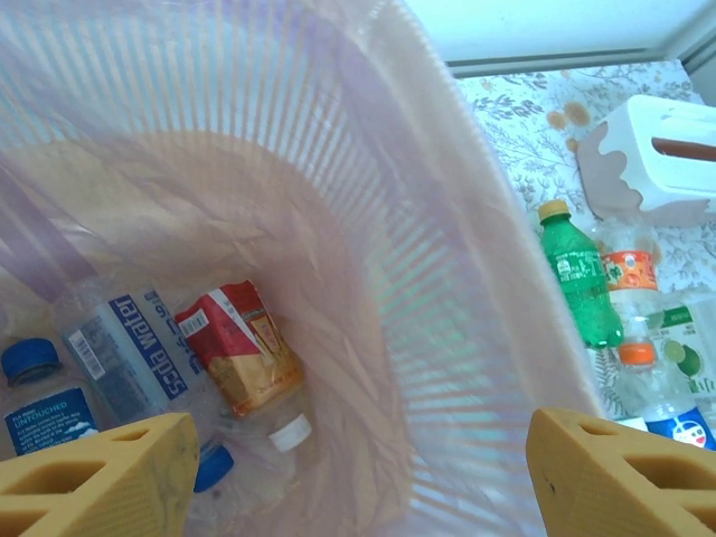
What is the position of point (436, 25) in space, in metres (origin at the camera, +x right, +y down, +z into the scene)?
(0.101, -0.294, 0.527)

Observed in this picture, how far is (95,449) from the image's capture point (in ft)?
0.24

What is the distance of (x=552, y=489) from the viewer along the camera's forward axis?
0.08m

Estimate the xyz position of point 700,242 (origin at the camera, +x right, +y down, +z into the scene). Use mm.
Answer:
(457, -35, 573)

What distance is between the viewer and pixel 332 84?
0.15 m

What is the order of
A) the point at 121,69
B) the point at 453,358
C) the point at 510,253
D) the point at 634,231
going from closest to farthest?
the point at 510,253, the point at 453,358, the point at 121,69, the point at 634,231

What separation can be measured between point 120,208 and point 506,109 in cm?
47.7

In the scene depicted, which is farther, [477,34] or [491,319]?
[477,34]

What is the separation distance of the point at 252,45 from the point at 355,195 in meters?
0.07

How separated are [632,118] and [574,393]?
49.7 cm

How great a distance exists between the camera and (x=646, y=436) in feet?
0.25

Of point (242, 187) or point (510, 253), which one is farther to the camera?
point (242, 187)

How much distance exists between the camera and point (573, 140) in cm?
56.8

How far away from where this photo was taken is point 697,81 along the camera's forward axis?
720 millimetres

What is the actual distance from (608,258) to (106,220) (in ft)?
1.52

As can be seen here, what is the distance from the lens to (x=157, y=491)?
0.08 meters

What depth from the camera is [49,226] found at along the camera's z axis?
240 mm

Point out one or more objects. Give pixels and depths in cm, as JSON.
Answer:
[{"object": "bin", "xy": [425, 336], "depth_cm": 15.2}]
